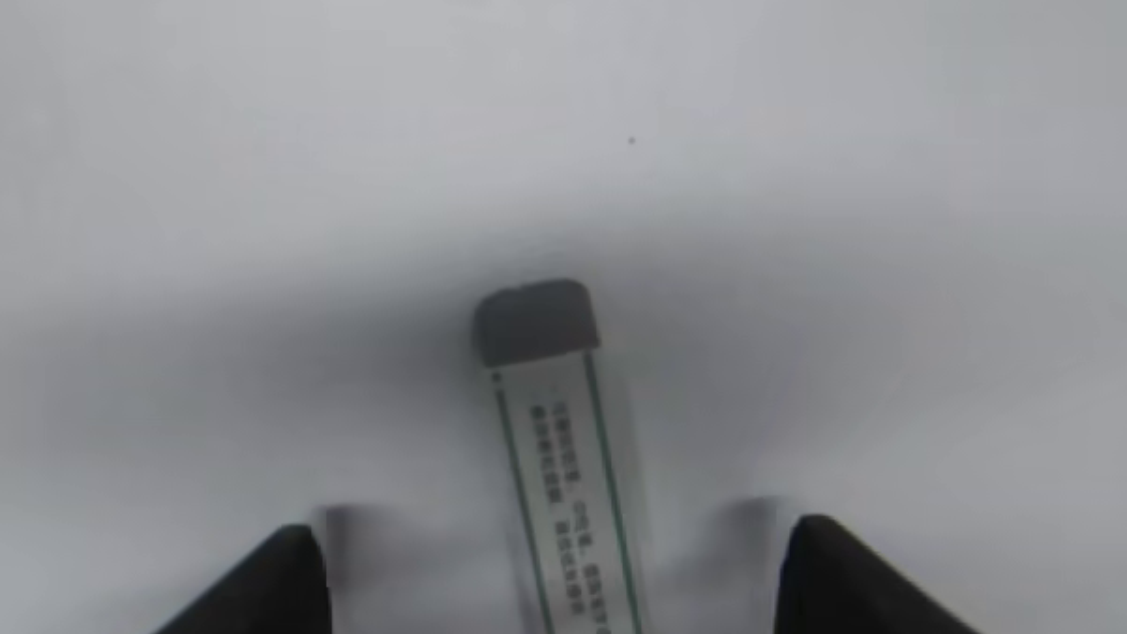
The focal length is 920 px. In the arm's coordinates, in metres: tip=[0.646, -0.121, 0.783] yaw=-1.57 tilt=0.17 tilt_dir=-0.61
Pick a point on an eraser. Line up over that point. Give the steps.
Eraser: at (571, 567)
Going straight down, the gripper lands at: (561, 595)
Offset right in the image: about 0.001 m
Offset up in the image: about 0.005 m
Image right, in the arm's axes = (cos(yaw), sin(yaw)) = (cos(-1.57), sin(-1.57)) = (0.001, -1.000)
Image up, in the arm's axes = (-sin(yaw), cos(yaw)) = (1.000, 0.001)
Move = offset right * image right + offset up * image up = 0.001 * (0.001, -1.000) + 0.005 * (1.000, 0.001) = (0.005, -0.001) m
Goal = tip + move = (0.646, -0.121) + (0.005, -0.001) = (0.651, -0.122) m
Distance to move = sqrt(0.005^2 + (-0.001)^2) = 0.005 m
Lined up before the move (within 0.02 m)? 0.005 < 0.02, so yes
